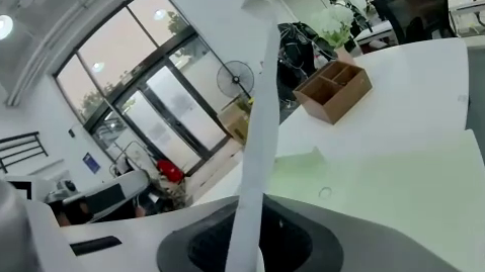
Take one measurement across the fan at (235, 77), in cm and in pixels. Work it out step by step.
Real size ≈ 74.2 cm
Endpoints: (235, 61), (235, 96)
Apparent size = 96 − 61 = 35 px
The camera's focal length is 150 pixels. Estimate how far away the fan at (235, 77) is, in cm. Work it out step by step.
Distance from the camera = focal length × real size ÷ apparent size = 150 × 74.2 ÷ 35 = 318.0 cm
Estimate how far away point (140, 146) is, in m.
2.771
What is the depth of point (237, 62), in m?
3.023
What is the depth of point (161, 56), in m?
2.941
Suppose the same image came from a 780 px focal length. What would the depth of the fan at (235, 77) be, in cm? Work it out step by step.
Distance from the camera = focal length × real size ÷ apparent size = 780 × 74.2 ÷ 35 = 1653.6 cm
